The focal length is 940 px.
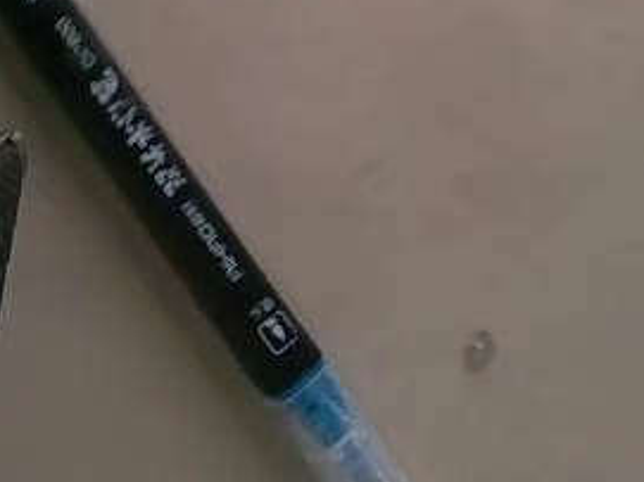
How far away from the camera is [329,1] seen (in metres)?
0.16

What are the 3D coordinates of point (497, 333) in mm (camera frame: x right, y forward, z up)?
(30, 165, -15)

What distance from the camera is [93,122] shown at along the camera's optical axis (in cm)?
14.8

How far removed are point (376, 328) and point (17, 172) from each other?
3.11 inches

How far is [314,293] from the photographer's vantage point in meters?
0.16

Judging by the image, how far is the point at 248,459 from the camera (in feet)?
0.51

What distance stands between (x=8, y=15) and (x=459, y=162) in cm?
8.1

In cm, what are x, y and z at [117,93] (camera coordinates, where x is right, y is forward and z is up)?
(-3.3, 14.8, 2.4)

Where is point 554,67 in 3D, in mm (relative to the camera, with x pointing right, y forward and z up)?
(42, 171, 32)

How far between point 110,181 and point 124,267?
15mm

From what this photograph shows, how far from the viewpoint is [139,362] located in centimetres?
15.4

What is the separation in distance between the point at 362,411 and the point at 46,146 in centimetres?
6.9

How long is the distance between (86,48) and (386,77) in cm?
5.2

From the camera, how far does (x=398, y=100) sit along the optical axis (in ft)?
0.54

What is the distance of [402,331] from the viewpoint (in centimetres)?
16.2

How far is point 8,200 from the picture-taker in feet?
0.31

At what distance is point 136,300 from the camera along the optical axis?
0.16 m

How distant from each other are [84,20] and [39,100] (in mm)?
17
